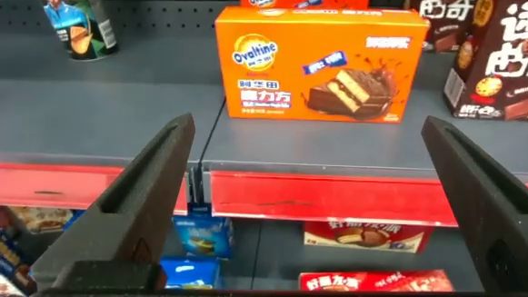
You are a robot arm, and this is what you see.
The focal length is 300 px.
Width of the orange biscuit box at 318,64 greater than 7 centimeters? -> Yes.
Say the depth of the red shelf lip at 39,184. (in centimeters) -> Depth: 26.6 centimeters.
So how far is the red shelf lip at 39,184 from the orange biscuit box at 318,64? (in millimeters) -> Around 274 millimeters, point to point.
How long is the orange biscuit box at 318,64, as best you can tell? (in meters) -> close to 0.172 meters
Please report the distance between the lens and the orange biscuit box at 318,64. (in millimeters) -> About 263 millimeters.
